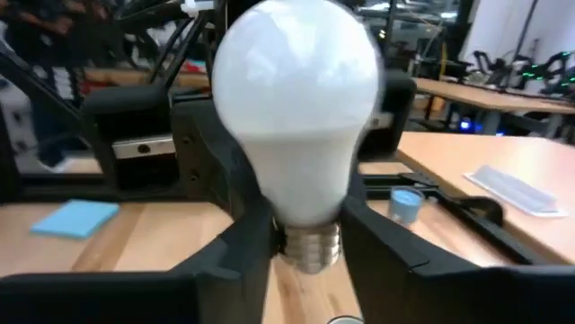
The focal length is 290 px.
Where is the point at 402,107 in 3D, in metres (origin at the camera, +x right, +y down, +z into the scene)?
(0.074, -0.033, 0.184)

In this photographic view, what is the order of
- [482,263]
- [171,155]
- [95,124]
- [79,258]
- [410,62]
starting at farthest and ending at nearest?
[410,62]
[482,263]
[79,258]
[171,155]
[95,124]

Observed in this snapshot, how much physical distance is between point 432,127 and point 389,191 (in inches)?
143.52

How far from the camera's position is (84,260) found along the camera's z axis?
333 millimetres

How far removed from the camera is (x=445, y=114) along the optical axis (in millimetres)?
4059

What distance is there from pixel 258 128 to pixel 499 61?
154.77 inches

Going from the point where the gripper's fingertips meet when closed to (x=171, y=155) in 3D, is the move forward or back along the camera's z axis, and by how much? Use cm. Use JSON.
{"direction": "forward", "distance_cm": 6.5}

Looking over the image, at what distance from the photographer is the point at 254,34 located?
0.255 ft

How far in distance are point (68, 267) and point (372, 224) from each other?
37.1 cm

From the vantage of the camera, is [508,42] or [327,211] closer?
[327,211]

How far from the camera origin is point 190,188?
160 millimetres

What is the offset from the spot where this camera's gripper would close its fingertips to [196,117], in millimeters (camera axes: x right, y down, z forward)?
(-53, -39, 30)

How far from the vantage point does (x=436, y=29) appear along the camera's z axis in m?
3.897

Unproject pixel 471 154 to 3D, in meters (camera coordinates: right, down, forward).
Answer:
(0.535, -0.015, 0.839)

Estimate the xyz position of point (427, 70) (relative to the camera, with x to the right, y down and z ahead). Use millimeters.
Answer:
(1772, -1114, 3651)

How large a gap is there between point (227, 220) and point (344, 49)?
391 mm

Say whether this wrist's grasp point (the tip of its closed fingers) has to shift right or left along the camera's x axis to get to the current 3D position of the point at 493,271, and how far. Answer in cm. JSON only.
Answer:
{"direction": "right", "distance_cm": 1.9}

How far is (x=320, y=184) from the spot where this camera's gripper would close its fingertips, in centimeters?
1.9

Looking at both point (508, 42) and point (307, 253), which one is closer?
point (307, 253)

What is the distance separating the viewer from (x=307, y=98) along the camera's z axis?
0.076m

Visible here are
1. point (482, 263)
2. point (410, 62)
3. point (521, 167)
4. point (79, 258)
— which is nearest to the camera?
point (79, 258)

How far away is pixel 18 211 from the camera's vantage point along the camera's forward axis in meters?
0.403

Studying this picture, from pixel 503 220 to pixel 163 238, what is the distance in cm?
54.3

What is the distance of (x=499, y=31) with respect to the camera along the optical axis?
3.680 m

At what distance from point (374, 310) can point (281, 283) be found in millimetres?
275

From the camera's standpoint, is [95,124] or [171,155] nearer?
[95,124]

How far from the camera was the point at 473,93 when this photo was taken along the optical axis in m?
2.623
